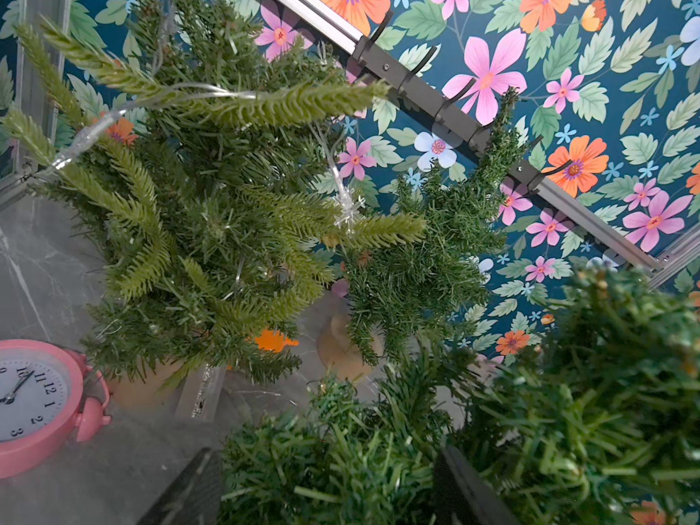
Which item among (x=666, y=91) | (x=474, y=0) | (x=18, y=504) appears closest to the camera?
(x=18, y=504)

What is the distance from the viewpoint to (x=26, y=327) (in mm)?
349

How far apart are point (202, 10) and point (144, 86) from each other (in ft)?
0.375

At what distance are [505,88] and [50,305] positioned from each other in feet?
2.324

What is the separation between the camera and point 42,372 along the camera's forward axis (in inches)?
12.10

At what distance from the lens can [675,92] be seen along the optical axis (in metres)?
0.597

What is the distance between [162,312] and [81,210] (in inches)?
3.34

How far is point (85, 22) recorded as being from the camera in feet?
1.555

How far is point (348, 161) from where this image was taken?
626 mm

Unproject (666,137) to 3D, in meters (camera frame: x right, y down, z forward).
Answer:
(0.561, -0.207, 0.638)

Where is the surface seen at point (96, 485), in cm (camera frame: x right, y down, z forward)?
(-23.1, 19.0, 29.2)

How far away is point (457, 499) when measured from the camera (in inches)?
3.27

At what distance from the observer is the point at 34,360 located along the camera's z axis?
310mm

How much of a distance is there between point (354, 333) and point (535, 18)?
0.513 meters

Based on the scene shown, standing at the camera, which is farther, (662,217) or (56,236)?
(662,217)

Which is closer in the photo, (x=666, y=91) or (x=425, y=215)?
(x=425, y=215)

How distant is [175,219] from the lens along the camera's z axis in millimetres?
206

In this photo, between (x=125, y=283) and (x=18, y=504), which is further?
(x=18, y=504)

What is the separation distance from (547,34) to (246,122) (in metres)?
0.585

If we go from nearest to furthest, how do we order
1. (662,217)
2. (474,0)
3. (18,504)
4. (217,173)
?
(217,173) < (18,504) < (474,0) < (662,217)

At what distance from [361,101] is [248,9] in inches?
19.02

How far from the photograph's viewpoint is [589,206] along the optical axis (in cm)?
70.6

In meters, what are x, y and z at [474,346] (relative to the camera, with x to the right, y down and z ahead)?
(0.329, 0.213, 0.921)
